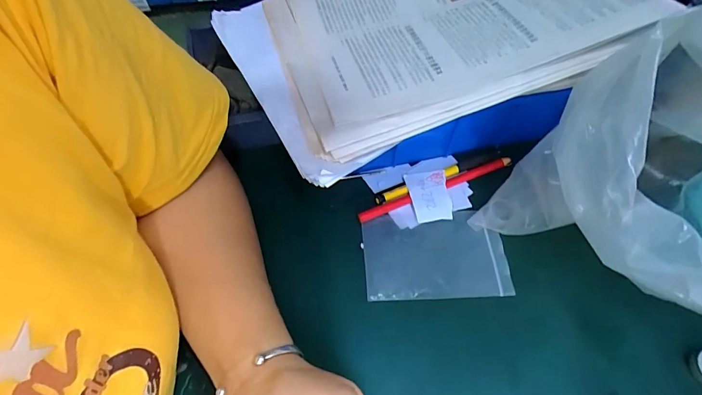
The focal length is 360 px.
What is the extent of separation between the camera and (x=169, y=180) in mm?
245

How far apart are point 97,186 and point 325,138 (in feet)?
0.449

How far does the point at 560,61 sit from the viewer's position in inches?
10.15

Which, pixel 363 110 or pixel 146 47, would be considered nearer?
pixel 146 47

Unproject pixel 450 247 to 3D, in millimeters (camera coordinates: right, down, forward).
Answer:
(90, 45, 325)

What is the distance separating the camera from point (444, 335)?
28.9 centimetres

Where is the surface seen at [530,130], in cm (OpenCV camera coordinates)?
(17.4, -6.5, 35.1)

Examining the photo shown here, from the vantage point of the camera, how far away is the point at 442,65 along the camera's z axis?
0.924 feet

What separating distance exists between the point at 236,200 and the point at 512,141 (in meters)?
0.271

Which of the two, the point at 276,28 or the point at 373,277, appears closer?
the point at 373,277

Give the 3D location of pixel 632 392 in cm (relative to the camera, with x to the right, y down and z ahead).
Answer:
(20.9, 14.5, 26.8)

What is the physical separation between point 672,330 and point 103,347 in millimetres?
393

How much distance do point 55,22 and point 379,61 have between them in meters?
0.216

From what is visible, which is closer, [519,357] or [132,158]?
[132,158]

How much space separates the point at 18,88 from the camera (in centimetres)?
13.6

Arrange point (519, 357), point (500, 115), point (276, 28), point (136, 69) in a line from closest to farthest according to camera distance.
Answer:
point (136, 69) → point (519, 357) → point (500, 115) → point (276, 28)

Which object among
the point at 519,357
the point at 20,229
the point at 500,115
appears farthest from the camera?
the point at 500,115

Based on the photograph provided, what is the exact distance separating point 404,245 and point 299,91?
0.162m

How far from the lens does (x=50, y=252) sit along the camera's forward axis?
0.152 meters

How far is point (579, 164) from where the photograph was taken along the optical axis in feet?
0.748

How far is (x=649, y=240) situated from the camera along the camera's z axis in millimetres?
204

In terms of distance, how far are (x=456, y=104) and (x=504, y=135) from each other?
0.126 m

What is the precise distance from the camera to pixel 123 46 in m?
0.185
